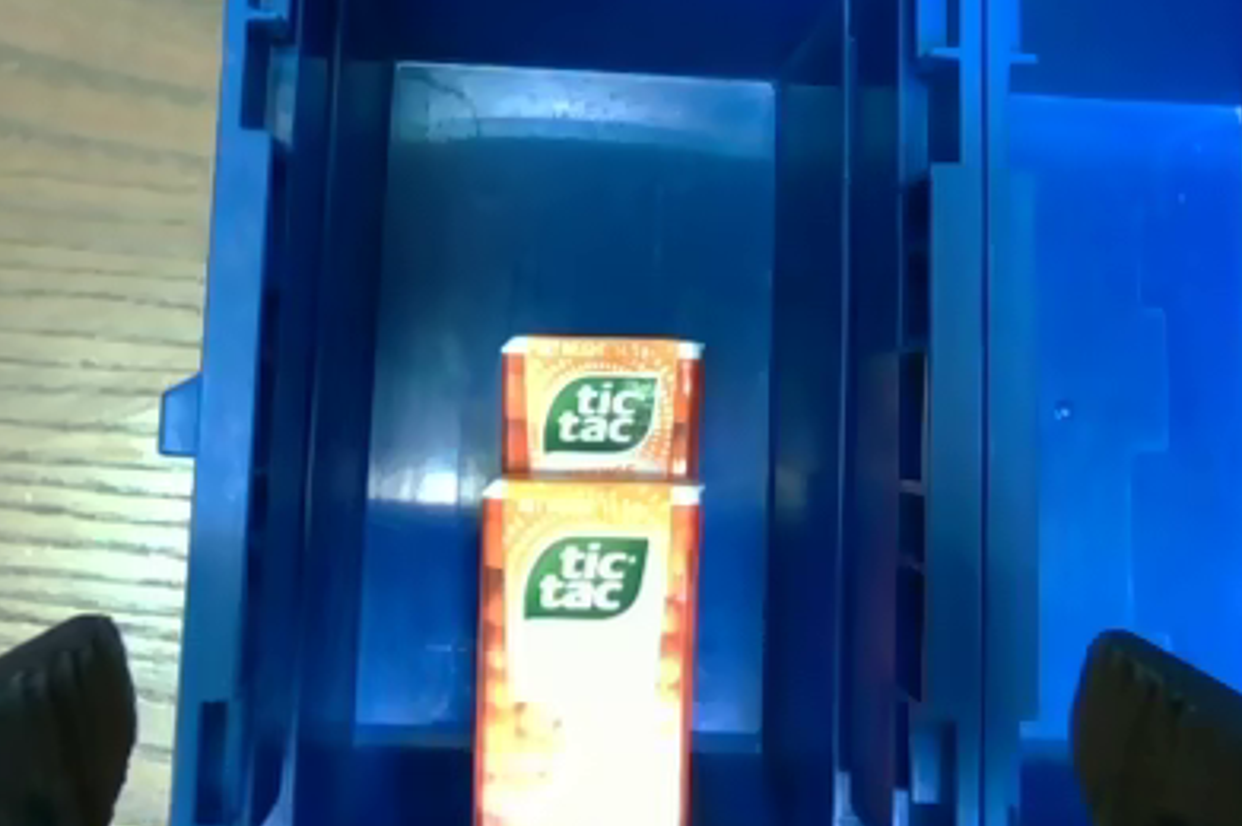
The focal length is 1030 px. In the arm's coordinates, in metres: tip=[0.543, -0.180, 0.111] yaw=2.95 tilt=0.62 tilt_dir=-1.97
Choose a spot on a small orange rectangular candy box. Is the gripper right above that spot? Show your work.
Small orange rectangular candy box: pixel (586, 646)
Going straight down, the gripper lands at: (552, 602)
Offset right in the image ~ 0.005 m
Offset up in the image ~ -0.007 m
Image right, in the arm's axes = (cos(yaw), sin(yaw)) = (cos(2.95), sin(2.95)) = (-0.982, 0.190)
Image up, in the arm's axes = (-sin(yaw), cos(yaw)) = (-0.190, -0.982)
Move = offset right * image right + offset up * image up = 0.005 * (-0.982, 0.190) + (-0.007) * (-0.190, -0.982) = (-0.004, 0.008) m
Target = tip + move = (0.543, -0.180) + (-0.004, 0.008) = (0.539, -0.172) m
Distance to move = sqrt((-0.004)**2 + 0.008**2) = 0.009 m
Lined up (within 0.02 m)? 0.009 < 0.02, so yes
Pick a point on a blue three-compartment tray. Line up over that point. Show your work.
Blue three-compartment tray: pixel (1087, 150)
Going straight down, the gripper lands at: (552, 602)
Offset right in the image ~ 0.112 m
Offset up in the image ~ 0.086 m
Image right, in the arm's axes = (cos(yaw), sin(yaw)) = (cos(2.95), sin(2.95)) = (-0.982, 0.190)
Image up, in the arm's axes = (-sin(yaw), cos(yaw)) = (-0.190, -0.982)
Move = offset right * image right + offset up * image up = 0.112 * (-0.982, 0.190) + 0.086 * (-0.190, -0.982) = (-0.126, -0.063) m
Target = tip + move = (0.543, -0.180) + (-0.126, -0.063) = (0.417, -0.243) m
Distance to move = sqrt((-0.126)**2 + (-0.063)**2) = 0.141 m
Lined up before the move (within 0.02 m)? 0.141 >= 0.02, so no
